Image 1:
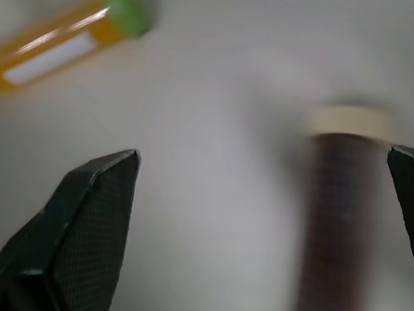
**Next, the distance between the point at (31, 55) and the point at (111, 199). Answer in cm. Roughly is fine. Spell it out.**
Seventeen centimetres

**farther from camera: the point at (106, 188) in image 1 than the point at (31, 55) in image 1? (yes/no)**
No

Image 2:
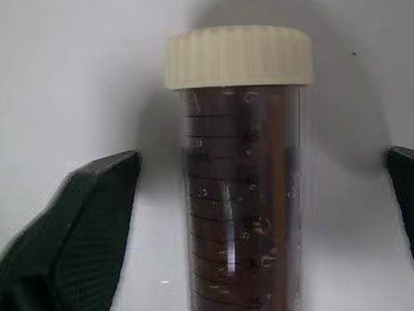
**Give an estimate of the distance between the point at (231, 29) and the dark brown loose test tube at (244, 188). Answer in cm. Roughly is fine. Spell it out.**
Three centimetres

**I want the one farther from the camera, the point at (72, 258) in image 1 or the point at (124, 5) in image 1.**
The point at (124, 5) in image 1

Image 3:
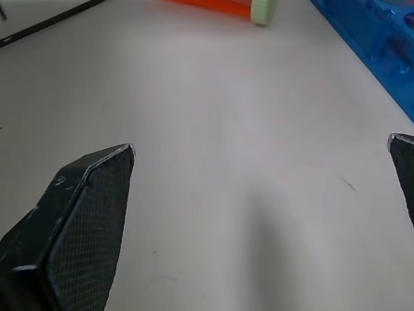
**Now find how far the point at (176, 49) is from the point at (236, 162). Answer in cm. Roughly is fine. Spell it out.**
Eleven centimetres

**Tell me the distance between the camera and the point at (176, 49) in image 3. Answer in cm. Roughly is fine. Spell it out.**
Twenty-six centimetres

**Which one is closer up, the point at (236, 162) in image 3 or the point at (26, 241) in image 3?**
The point at (26, 241) in image 3

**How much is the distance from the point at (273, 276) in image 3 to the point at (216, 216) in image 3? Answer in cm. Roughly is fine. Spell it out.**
Four centimetres

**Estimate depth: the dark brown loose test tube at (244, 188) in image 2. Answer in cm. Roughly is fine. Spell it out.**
Eight centimetres

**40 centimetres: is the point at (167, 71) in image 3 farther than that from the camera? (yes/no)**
No

